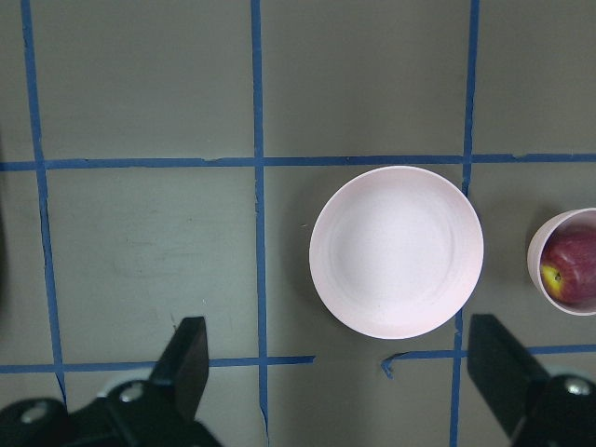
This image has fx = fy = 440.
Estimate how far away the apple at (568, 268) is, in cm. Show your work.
Physical size: about 8.8 cm
Edge pixels: (568, 227), (568, 304)
Size in pixels = 304 - 227 = 77 px
Distance = focal length * physical size / size in pixels = 440 * 8.8 / 77 = 50.3 cm
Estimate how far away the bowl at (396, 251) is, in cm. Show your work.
Physical size: about 19.6 cm
Edge pixels: (309, 252), (482, 252)
Size in pixels = 482 - 309 = 173 px
Distance = focal length * physical size / size in pixels = 440 * 19.6 / 173 = 49.8 cm
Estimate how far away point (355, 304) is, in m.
0.51
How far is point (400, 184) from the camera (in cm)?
48.5
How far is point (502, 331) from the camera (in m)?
0.13
